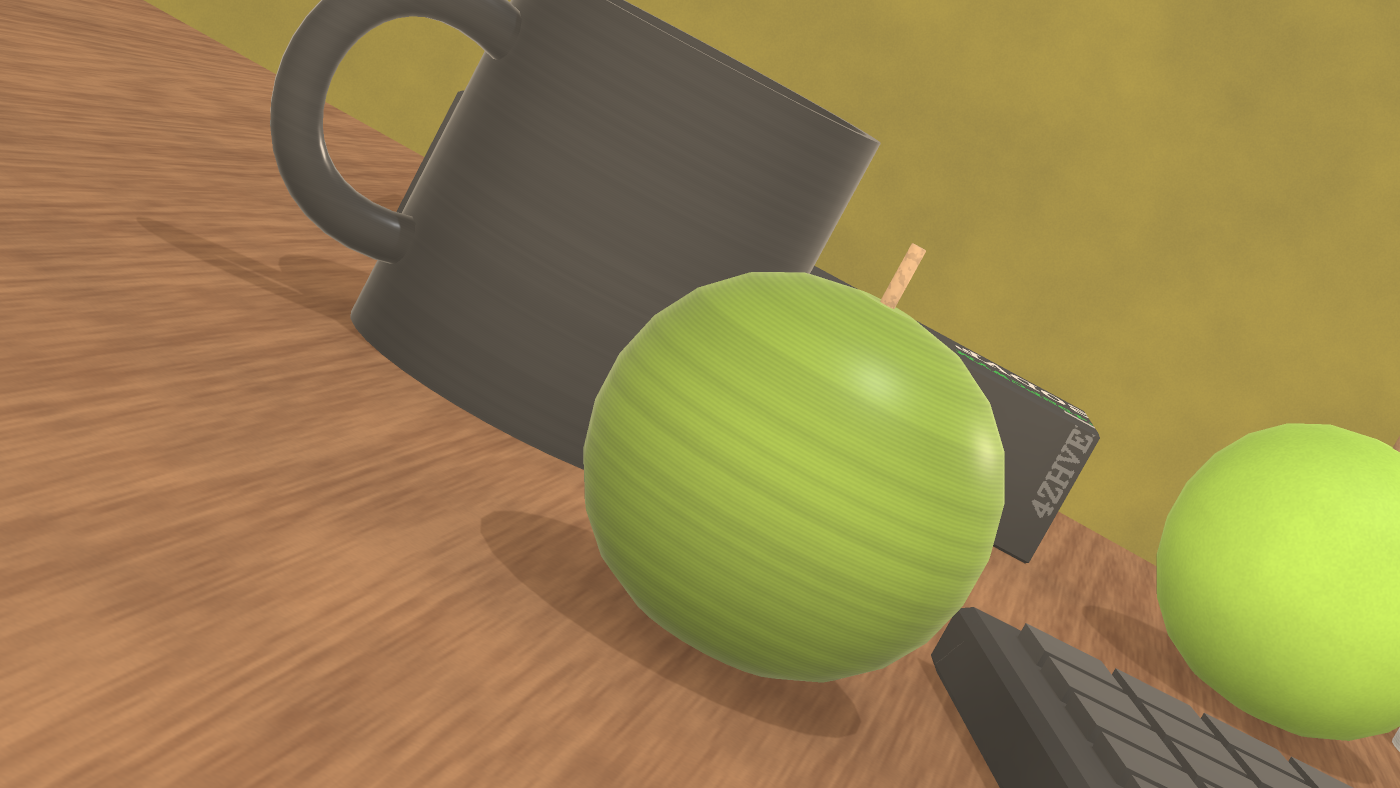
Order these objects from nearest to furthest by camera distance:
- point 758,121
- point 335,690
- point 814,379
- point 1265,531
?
point 335,690, point 814,379, point 758,121, point 1265,531

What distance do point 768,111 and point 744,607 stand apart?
12.5cm

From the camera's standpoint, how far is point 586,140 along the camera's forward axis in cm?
45.2

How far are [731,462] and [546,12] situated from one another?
0.455 ft

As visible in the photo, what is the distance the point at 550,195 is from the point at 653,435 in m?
0.105

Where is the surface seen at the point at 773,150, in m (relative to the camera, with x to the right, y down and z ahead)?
(0.014, -0.045, 0.455)

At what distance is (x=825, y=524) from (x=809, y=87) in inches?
27.10

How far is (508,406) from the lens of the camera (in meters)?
0.458

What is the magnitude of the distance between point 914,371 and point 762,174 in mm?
103

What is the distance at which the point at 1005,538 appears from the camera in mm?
624

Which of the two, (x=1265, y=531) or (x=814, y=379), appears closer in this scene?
(x=814, y=379)

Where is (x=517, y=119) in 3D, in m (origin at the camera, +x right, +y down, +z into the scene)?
(-0.034, -0.051, 0.459)

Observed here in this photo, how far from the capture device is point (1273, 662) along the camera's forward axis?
554 mm

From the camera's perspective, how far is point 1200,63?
997 mm

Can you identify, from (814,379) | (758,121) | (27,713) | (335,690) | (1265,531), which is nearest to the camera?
(27,713)

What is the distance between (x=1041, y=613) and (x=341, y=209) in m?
0.199

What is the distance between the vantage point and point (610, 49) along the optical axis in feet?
1.479

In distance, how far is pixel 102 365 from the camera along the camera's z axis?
36.3 centimetres

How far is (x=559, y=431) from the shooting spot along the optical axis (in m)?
0.460

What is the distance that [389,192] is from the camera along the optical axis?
67.1 cm

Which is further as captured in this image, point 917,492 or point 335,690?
point 917,492

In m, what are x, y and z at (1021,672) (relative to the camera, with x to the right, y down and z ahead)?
(0.054, 0.047, 0.418)

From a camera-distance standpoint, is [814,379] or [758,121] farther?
[758,121]
